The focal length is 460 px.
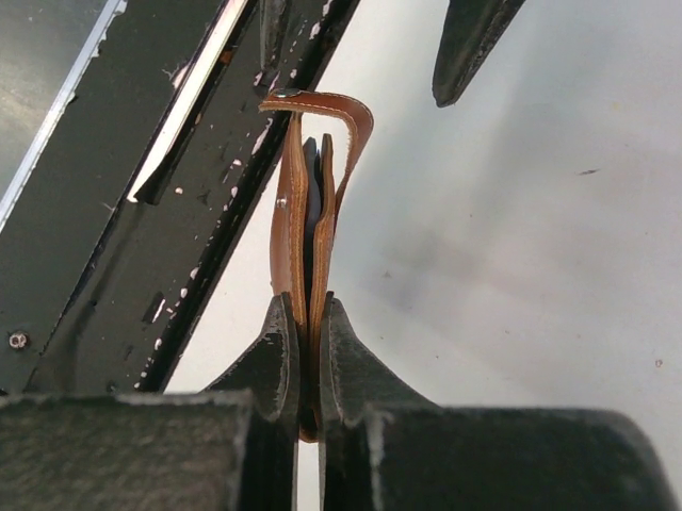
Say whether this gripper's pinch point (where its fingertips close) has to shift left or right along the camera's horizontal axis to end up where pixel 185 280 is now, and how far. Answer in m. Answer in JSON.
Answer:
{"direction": "left", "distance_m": 0.081}

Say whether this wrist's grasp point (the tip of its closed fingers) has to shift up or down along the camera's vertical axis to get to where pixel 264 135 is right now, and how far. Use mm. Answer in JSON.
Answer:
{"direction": "up", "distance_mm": 89}

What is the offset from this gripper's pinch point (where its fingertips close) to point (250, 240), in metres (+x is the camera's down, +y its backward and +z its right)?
(-0.026, -0.122, -0.044)

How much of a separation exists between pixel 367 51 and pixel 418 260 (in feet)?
0.43

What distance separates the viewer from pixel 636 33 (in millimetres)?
285

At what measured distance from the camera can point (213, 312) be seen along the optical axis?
0.875 ft

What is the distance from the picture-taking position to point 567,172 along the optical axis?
0.28 meters

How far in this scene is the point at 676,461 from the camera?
265 mm

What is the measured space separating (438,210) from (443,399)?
0.359ft

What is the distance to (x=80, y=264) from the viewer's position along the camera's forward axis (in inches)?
10.30

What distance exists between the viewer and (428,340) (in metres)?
0.27

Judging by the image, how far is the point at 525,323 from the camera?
269 mm

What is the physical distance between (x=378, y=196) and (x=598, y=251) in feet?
0.43

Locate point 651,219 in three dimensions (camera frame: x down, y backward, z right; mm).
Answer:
(-21, -276, 180)

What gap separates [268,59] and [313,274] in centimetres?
7.3

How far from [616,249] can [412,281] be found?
0.392 ft

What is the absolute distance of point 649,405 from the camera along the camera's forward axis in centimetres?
26.7

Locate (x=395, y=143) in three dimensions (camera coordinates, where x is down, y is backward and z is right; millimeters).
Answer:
(-67, -277, 32)

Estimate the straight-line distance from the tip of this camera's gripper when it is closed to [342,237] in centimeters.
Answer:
12.6

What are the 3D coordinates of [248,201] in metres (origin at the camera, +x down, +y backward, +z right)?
(-0.032, -0.273, -0.056)

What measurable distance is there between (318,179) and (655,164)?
0.792 ft

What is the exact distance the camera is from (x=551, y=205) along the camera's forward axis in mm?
275
